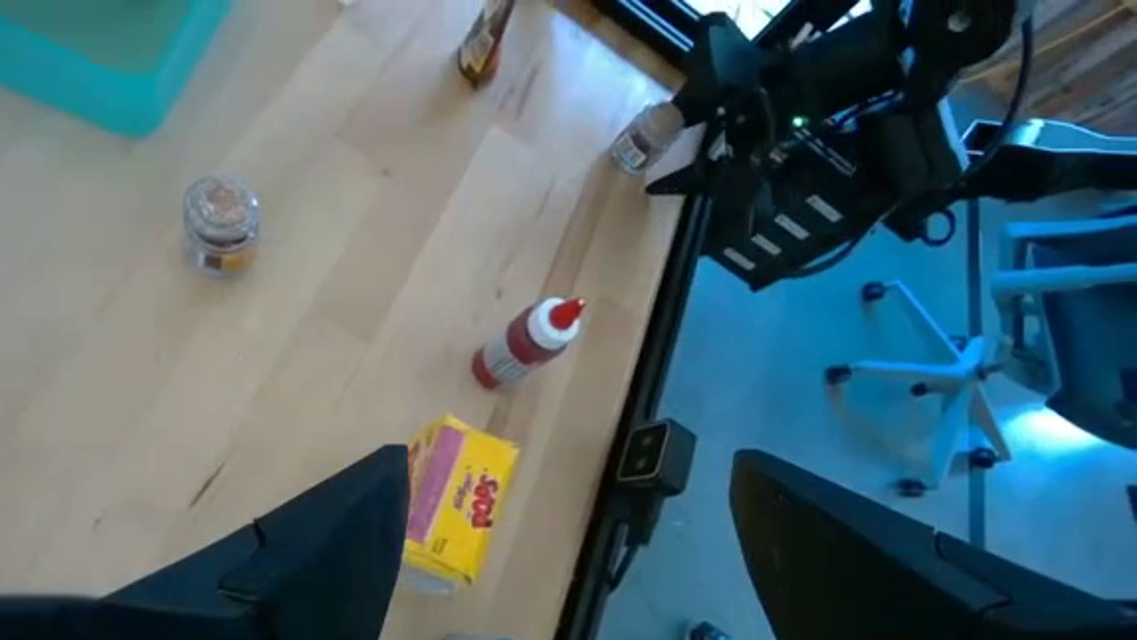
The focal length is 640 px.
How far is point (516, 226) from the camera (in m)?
0.51
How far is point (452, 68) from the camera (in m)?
0.53
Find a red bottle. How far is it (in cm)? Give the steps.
Location: (539, 333)
Endpoints: (515, 319), (544, 362)
Apparent size = sqrt((544 - 515)^2 + (362 - 319)^2) = 52 px
Real size ≈ 3.1 cm
Depth = focal length * real size / apparent size = 640 * 3.1 / 52 = 38.2 cm
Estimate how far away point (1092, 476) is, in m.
2.30
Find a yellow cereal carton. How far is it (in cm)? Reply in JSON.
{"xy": [460, 458], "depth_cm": 29.0}
